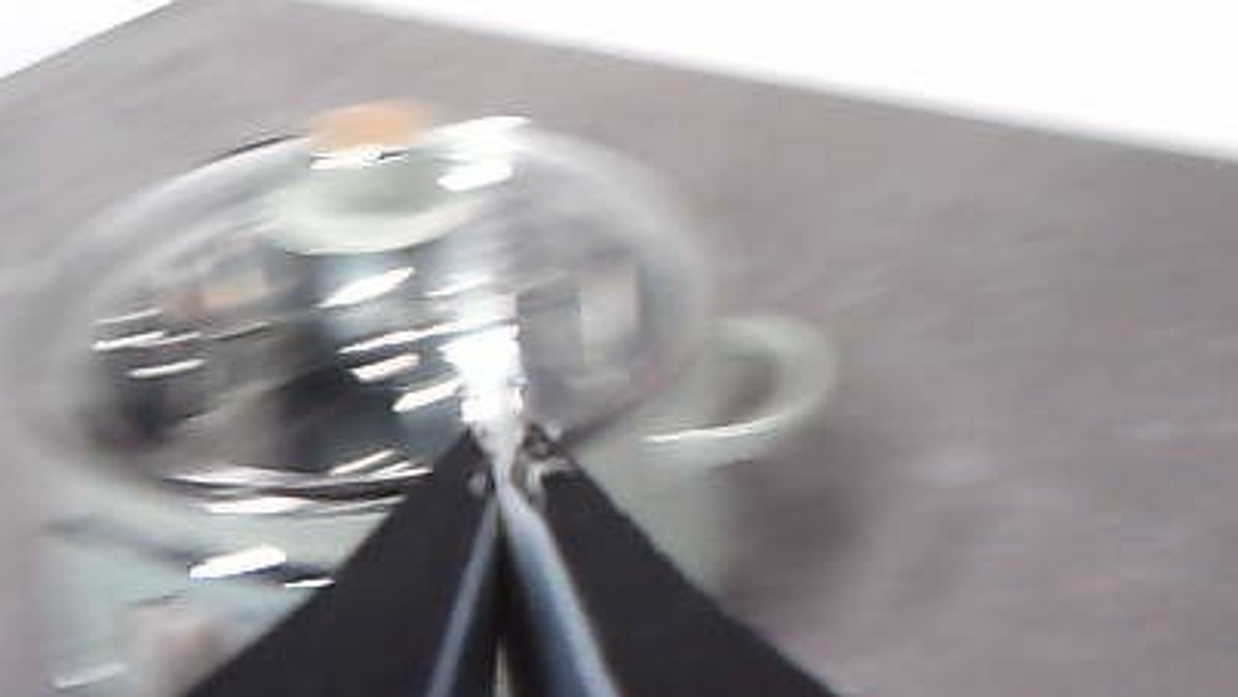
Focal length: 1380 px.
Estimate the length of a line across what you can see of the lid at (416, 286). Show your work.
Actual size ≈ 23.0 cm
Opposite edges: (30, 400), (672, 211)
Size in pixels = √((672 - 30)² + (400 - 211)²) = 669 px
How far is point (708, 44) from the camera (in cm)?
95.7
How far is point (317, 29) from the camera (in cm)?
105.0
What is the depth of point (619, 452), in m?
0.413
